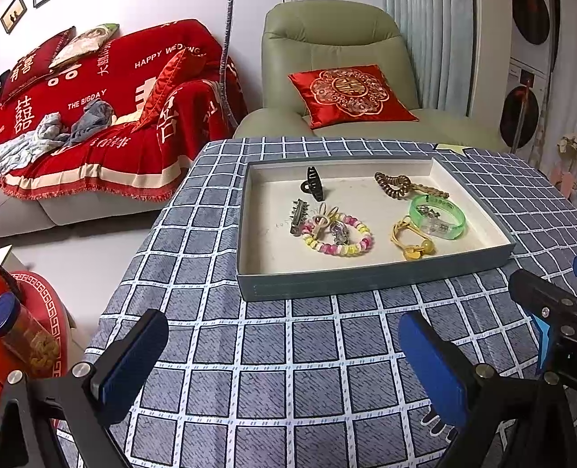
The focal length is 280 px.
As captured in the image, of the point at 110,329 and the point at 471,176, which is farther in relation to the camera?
the point at 471,176

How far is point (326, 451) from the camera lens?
0.135 meters

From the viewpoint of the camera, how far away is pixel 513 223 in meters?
0.305

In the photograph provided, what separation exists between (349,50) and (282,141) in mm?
957

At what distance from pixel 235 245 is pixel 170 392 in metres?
0.168

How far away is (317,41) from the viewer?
1.083 meters

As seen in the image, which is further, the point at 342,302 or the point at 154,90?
the point at 154,90

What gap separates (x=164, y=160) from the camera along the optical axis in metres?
0.886

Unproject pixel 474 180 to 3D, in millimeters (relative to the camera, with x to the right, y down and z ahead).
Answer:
(331, -95, 401)

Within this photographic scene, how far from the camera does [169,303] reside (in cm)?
23.4

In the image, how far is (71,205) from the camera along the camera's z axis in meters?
1.003

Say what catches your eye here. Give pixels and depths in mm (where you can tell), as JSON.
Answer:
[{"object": "green armchair", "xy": [333, 75], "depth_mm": 993}, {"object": "green bangle", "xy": [437, 217]}, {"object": "gold hair tie", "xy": [411, 239]}, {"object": "brown coil tie", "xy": [391, 184]}, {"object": "grey tray", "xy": [368, 279], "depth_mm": 225}, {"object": "pastel bead bracelet", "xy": [339, 237]}]

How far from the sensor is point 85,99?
1167 millimetres

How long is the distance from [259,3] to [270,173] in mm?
1411

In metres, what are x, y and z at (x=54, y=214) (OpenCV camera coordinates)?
(-1.189, -0.098, 1.024)

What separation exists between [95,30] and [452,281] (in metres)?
1.970

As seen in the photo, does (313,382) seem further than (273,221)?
No

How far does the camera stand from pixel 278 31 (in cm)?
105.5
